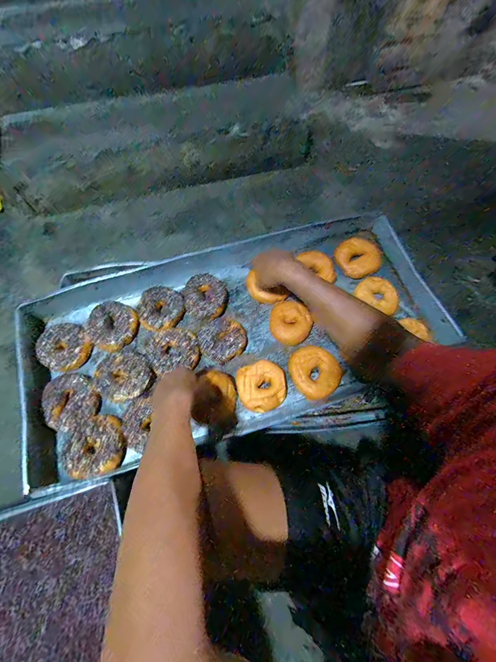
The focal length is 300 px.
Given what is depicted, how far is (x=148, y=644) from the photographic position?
7.11 inches

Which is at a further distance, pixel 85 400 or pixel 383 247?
pixel 383 247

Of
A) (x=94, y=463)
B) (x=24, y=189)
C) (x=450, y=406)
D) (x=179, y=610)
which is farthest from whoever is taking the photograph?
(x=24, y=189)

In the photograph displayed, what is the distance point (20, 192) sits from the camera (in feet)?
3.37

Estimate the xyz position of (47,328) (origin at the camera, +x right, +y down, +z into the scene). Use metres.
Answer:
(-0.409, -0.005, 0.605)

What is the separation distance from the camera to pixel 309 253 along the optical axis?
0.68 meters

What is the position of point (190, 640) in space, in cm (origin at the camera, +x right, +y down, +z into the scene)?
(-3.5, 19.2, 18.4)

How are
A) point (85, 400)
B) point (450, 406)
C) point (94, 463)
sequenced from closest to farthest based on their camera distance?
point (450, 406) → point (94, 463) → point (85, 400)

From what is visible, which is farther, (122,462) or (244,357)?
(244,357)

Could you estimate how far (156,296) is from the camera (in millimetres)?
631

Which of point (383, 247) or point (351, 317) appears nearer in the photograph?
point (351, 317)

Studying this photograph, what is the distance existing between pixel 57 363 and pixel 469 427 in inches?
27.90

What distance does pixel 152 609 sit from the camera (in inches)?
7.62

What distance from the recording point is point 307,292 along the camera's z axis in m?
0.53

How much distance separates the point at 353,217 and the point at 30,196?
3.581ft

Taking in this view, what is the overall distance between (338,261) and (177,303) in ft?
1.33

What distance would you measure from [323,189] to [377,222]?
137 millimetres

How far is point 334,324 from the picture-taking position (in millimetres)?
535

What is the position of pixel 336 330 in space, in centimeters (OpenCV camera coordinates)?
(16.0, -0.1, 53.9)

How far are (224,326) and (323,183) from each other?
1.175ft

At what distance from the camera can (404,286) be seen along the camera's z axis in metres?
0.68

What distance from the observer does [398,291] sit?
2.244ft

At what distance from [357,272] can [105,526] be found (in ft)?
2.28
